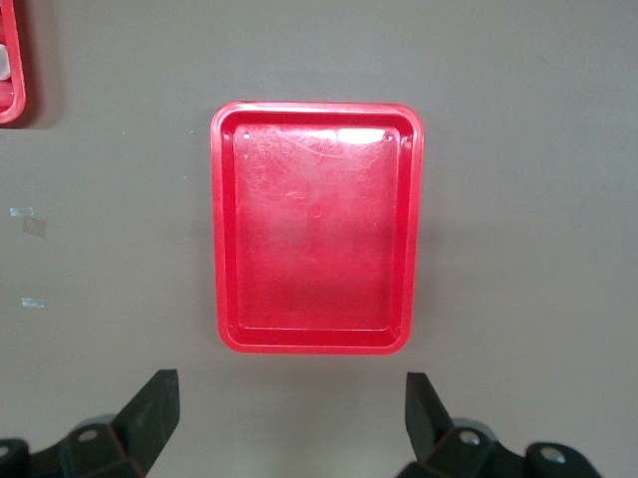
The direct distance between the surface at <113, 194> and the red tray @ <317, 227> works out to 280 millimetres.
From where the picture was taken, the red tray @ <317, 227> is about 526 millimetres away.
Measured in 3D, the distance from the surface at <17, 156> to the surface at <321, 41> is 428 millimetres.
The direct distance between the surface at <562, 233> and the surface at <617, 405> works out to 292 millimetres.
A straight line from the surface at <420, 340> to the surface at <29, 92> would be 622 millimetres long.
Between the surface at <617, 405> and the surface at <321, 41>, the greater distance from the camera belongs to the surface at <617, 405>.
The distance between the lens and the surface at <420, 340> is 561 millimetres.
